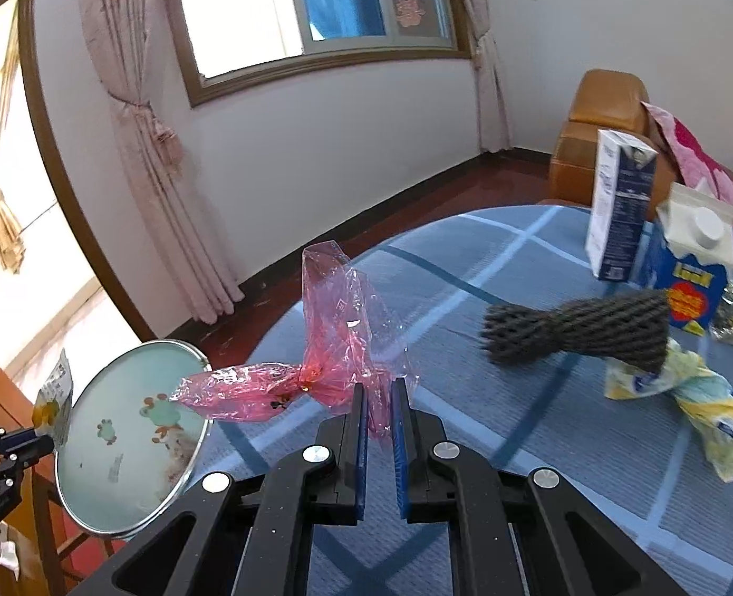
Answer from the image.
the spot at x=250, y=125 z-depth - 1.090 m
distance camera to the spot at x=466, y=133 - 2.041 m
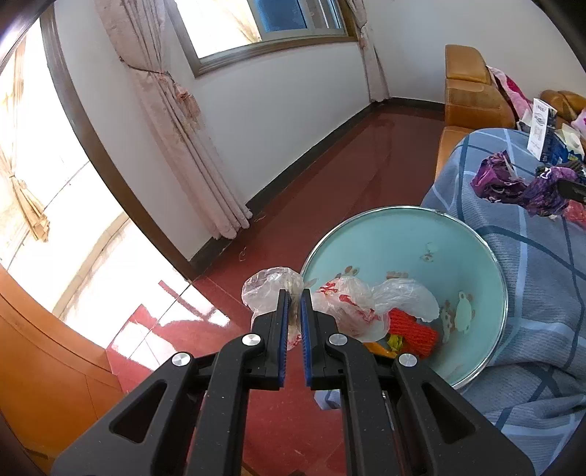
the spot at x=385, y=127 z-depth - 1.857 m
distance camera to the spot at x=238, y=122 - 1.049 m
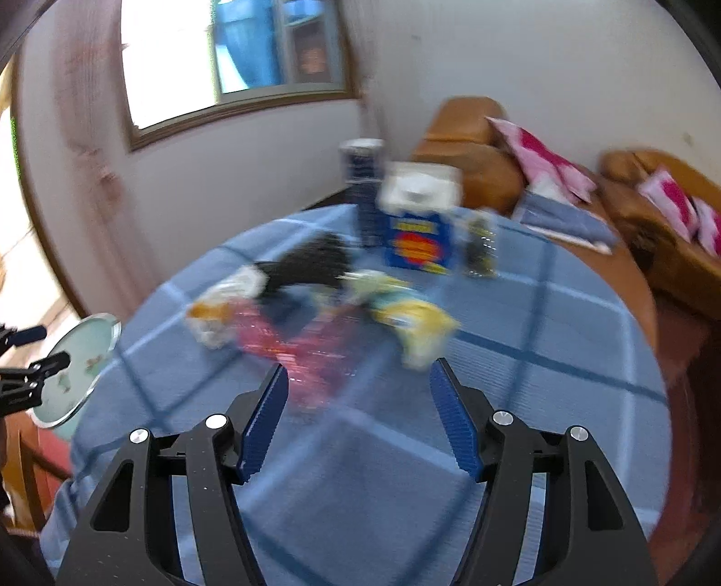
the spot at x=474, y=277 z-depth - 0.288 m
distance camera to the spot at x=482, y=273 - 0.286 m
